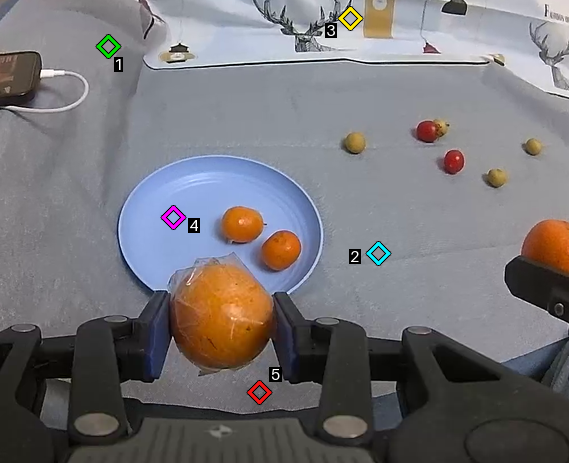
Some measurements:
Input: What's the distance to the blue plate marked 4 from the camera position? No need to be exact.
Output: 0.42 meters
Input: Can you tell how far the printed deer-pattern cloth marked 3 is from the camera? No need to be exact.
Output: 0.74 meters
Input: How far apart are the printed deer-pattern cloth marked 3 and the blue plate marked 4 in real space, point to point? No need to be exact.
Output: 0.56 meters
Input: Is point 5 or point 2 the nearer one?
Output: point 5
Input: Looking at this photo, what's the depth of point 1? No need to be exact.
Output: 0.45 meters
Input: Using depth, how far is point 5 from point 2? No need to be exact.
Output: 0.20 meters
